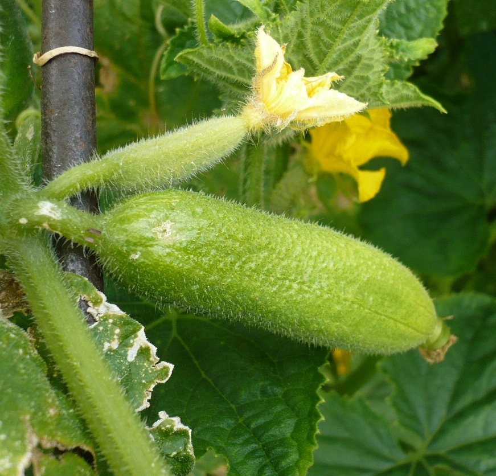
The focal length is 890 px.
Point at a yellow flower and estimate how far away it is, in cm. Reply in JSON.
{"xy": [293, 93], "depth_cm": 25.2}
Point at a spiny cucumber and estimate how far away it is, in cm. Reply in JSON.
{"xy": [267, 272], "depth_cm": 25.2}
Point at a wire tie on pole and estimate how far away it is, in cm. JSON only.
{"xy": [61, 51], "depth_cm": 25.1}
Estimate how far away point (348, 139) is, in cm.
30.7
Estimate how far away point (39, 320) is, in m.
0.235
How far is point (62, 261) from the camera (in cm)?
24.5
